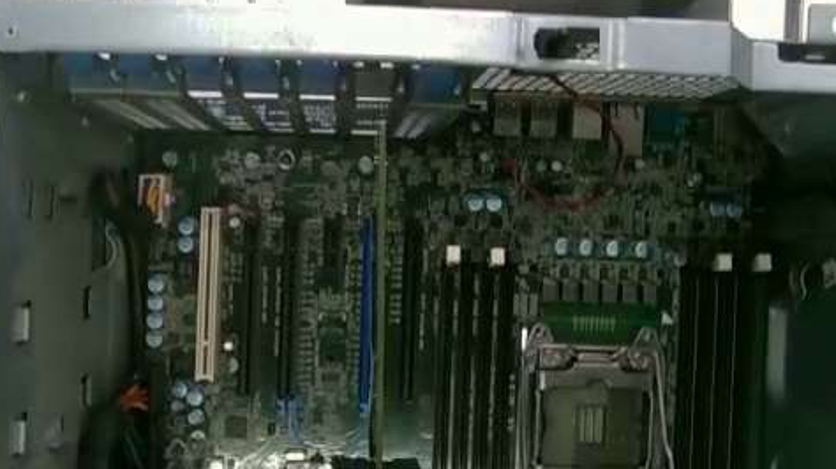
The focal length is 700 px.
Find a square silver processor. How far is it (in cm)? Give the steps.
Pixel: (589, 434)
Opposite edges: (517, 422), (665, 425)
Span in the image = sqrt((665 - 517)^2 + (425 - 422)^2) = 148 px
True span: about 7.7 cm
Distance = focal length * true span / span in the image = 700 * 7.7 / 148 = 36.4 cm
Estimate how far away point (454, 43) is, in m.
0.208
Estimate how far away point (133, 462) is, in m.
0.327
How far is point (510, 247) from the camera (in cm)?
34.1
